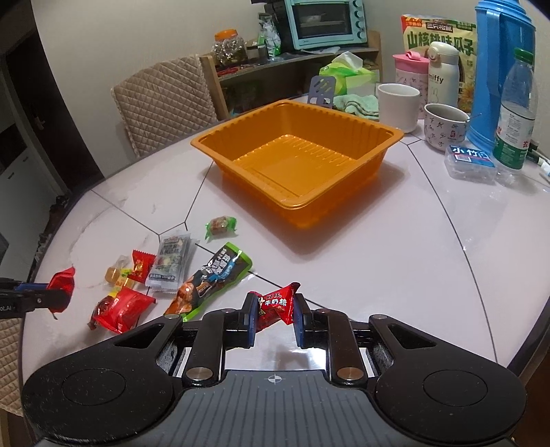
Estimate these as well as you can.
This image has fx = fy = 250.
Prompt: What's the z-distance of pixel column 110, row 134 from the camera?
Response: 1139mm

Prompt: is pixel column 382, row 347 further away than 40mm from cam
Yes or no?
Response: yes

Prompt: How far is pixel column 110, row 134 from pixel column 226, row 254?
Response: 1354mm

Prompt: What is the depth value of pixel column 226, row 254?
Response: 275mm

